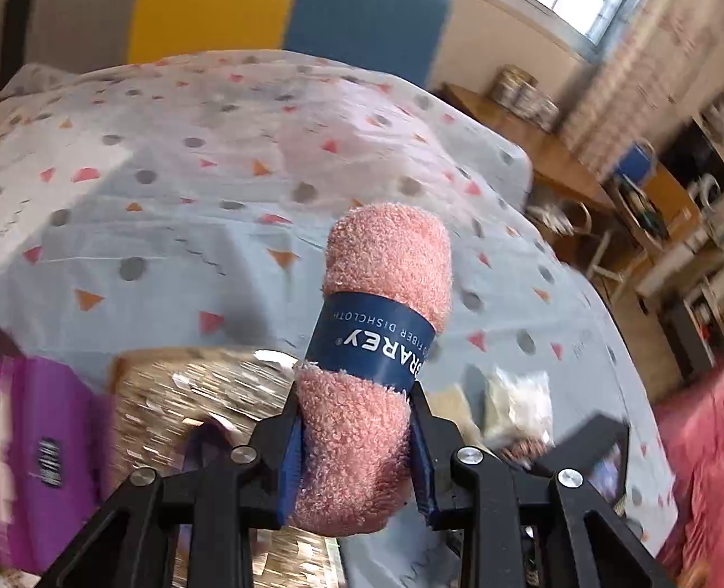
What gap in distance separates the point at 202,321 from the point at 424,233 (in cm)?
23.7

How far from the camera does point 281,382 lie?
177 mm

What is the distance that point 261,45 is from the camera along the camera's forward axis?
23.41 inches

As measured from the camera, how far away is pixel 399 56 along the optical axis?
683 millimetres

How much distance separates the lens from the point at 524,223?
599 mm

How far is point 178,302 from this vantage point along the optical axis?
0.283 meters

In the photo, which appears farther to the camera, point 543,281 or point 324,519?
point 543,281

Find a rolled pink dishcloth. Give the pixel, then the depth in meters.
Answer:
(377, 357), 0.101 meters

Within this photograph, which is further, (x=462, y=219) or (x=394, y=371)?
(x=462, y=219)

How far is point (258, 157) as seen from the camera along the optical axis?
45.3 centimetres

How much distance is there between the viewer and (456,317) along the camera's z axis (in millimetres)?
384

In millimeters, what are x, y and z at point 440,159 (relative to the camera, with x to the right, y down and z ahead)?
(125, -213, 497)

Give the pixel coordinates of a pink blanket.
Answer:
(723, 478)

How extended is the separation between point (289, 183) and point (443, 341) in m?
0.286

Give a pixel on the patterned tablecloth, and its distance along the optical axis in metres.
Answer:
(191, 224), 0.336 metres

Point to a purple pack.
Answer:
(42, 445)

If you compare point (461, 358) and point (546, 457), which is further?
point (461, 358)

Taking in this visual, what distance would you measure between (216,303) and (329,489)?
0.248 m

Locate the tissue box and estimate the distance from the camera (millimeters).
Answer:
[191,412], 147 millimeters

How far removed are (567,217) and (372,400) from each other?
1173 millimetres

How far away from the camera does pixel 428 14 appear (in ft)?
2.030

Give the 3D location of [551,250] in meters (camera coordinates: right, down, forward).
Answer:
(0.380, -0.088, 0.606)
